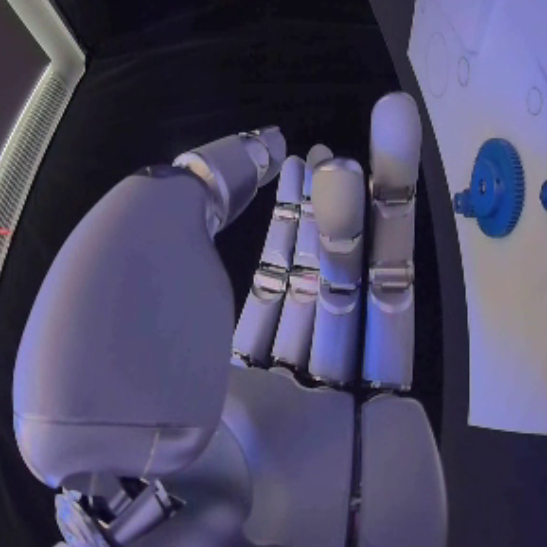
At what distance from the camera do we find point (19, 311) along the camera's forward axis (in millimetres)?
863

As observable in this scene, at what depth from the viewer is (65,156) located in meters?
0.979

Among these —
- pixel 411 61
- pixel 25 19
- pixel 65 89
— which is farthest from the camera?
pixel 65 89

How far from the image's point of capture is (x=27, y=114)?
860 millimetres

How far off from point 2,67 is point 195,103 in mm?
1149

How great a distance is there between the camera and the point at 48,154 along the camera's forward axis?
1.004 m

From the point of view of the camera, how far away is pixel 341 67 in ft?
2.814

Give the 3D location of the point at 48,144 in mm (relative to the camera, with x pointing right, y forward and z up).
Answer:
(-1276, 1020, 557)

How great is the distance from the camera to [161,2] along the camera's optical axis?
3.098 ft

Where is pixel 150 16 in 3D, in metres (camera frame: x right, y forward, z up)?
(-0.626, 0.993, 1.114)

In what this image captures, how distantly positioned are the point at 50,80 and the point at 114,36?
45.3 cm

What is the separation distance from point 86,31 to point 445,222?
183.8 centimetres

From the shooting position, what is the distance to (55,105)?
3.292ft

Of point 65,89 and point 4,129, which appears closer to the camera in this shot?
point 4,129

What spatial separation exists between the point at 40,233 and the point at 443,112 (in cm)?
149.7

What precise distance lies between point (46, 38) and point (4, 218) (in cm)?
88.7

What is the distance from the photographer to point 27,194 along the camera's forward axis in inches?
38.28

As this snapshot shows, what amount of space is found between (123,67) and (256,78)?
78.3 cm

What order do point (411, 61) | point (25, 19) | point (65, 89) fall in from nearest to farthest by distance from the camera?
point (411, 61), point (25, 19), point (65, 89)

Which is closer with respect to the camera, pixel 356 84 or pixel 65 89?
pixel 356 84

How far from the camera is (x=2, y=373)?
818 millimetres

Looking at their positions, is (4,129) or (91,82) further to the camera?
(91,82)

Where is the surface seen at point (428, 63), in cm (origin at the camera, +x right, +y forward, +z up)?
(23.2, 28.6, 21.8)
